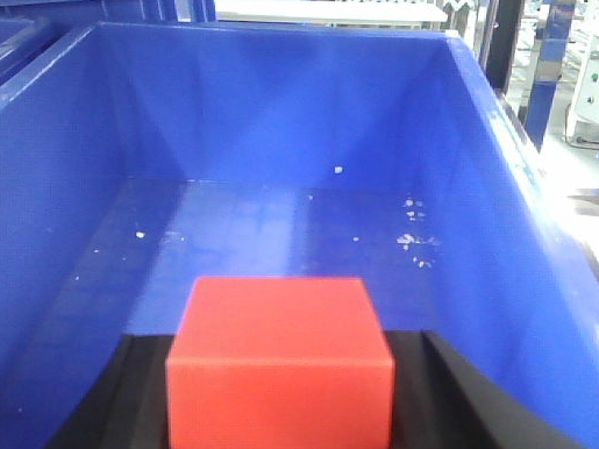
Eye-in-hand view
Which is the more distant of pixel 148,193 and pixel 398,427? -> pixel 148,193
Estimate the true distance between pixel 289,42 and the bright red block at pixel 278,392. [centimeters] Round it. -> 49
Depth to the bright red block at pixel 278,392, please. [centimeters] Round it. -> 8
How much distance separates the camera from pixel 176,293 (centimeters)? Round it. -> 47
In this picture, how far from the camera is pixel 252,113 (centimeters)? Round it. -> 57
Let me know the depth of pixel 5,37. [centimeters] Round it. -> 54
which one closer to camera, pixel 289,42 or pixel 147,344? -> pixel 147,344
